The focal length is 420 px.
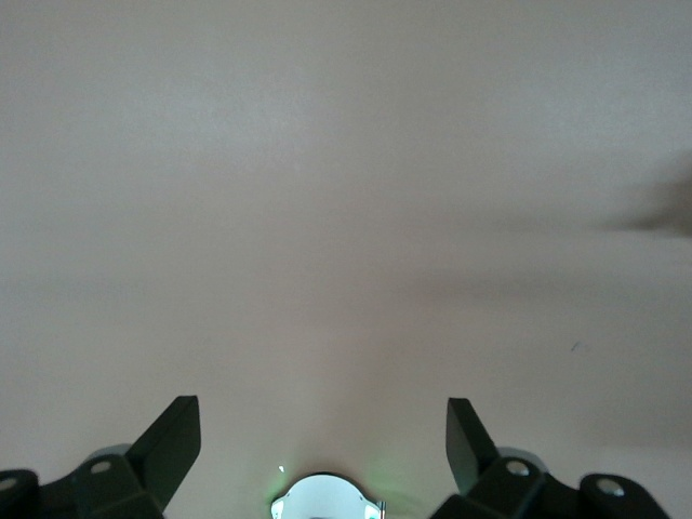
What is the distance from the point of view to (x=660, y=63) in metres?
0.533

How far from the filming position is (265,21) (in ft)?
1.788

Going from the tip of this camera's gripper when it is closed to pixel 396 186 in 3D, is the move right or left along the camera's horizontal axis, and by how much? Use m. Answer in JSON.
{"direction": "right", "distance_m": 0.076}

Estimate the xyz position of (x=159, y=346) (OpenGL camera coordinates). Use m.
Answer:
(-0.305, -0.132, -0.669)

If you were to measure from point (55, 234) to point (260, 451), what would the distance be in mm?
475

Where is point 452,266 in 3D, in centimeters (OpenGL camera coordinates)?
(15.1, -0.3, -61.3)

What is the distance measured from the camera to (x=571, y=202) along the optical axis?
58.2 centimetres

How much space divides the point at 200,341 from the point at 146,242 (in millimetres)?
173

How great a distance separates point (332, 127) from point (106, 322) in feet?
1.539

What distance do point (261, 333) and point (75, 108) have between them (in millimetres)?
417

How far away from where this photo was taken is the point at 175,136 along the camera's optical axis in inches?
23.13

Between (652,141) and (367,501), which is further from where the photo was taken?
(367,501)

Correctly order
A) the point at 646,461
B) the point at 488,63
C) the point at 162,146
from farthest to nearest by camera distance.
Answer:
the point at 646,461 → the point at 162,146 → the point at 488,63

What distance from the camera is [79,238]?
2.073ft

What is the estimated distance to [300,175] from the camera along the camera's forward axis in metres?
0.592

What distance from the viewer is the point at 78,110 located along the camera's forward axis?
58.5cm

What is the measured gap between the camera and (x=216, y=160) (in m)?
0.593

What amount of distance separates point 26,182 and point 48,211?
5.0 cm

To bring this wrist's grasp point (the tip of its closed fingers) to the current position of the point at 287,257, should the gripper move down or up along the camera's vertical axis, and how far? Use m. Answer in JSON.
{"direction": "up", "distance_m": 0.072}

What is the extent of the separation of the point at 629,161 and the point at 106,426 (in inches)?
35.94

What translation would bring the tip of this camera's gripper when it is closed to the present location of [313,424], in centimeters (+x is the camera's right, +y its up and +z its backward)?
(-5.0, -20.2, -52.6)

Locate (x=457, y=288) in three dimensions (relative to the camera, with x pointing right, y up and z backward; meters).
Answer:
(0.161, -0.036, -0.621)

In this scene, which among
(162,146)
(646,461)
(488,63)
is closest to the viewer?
(488,63)

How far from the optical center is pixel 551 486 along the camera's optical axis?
0.339ft

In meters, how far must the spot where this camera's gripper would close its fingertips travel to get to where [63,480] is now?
0.086

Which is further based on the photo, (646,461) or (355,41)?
(646,461)

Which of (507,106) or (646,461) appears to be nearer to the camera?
(507,106)
